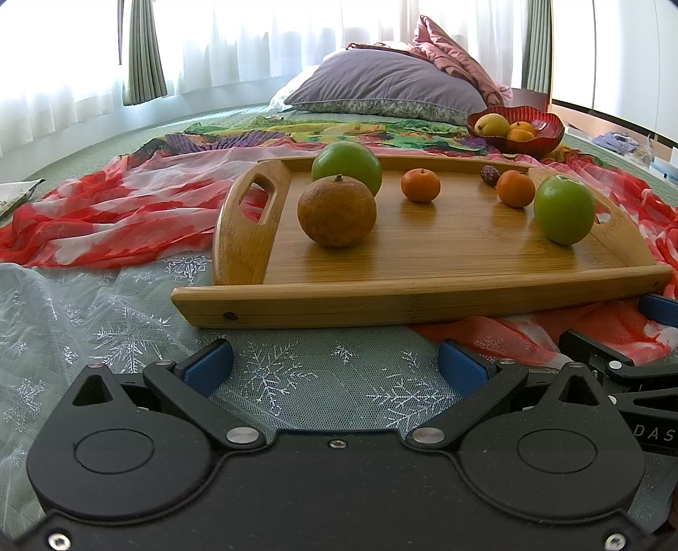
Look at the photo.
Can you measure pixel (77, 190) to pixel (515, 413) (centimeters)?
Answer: 53.6 cm
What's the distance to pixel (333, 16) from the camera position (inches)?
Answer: 47.7 in
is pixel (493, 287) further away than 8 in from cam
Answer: nope
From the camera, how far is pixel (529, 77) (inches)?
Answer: 51.2 in
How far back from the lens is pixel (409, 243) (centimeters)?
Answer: 21.7 cm
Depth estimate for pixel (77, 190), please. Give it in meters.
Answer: 0.342 m
